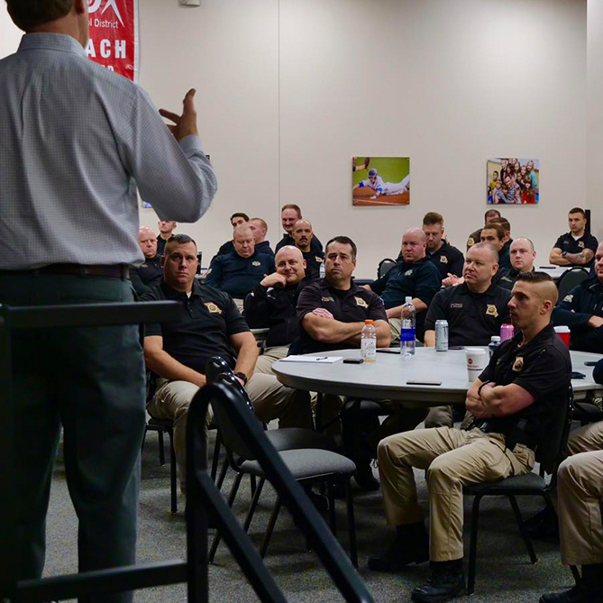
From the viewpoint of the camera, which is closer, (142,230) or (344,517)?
(344,517)

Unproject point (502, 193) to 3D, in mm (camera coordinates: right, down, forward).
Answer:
(2821, -1518, 15423)

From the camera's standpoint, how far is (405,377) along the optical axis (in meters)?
4.82

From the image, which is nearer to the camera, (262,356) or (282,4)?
(262,356)

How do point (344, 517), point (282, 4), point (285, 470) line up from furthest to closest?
point (282, 4) → point (344, 517) → point (285, 470)

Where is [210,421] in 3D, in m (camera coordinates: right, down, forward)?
(-0.49, 0.64, 5.90)

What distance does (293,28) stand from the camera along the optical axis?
45.1 feet

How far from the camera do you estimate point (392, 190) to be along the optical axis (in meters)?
14.5

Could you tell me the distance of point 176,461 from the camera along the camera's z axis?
5647 mm

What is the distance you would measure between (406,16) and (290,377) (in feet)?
34.5

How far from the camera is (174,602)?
4089mm

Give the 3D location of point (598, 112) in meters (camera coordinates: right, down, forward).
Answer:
(3.33, -2.12, 12.29)

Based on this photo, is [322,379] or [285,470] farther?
[322,379]

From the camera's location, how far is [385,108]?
14.4 m

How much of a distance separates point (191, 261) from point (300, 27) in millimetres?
8590

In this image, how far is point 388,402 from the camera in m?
5.82

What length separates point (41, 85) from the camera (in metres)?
2.36

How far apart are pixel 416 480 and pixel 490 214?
757 centimetres

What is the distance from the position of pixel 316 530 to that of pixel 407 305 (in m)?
5.27

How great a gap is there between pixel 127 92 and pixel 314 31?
39.0 ft

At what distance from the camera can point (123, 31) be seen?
501 inches

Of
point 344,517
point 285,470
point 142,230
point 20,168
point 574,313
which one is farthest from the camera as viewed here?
point 142,230

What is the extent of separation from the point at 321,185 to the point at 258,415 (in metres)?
8.63
